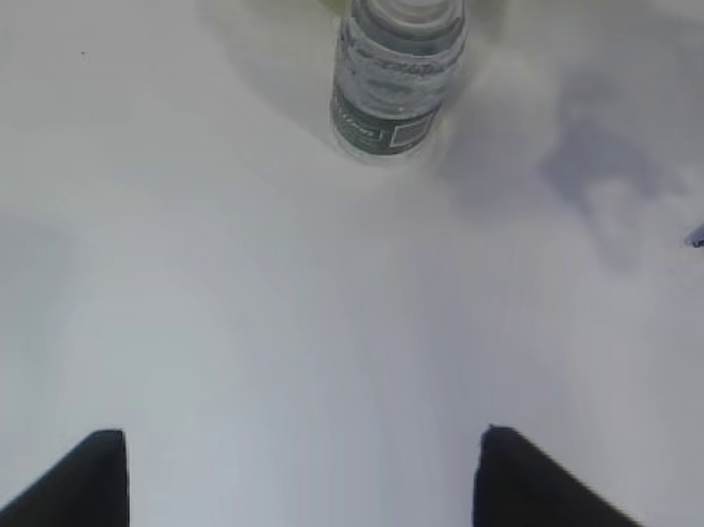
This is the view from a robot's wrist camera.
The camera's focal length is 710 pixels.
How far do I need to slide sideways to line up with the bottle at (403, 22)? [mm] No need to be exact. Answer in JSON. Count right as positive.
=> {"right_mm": 43}
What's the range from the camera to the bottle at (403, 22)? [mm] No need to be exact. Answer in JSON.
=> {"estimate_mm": 287}
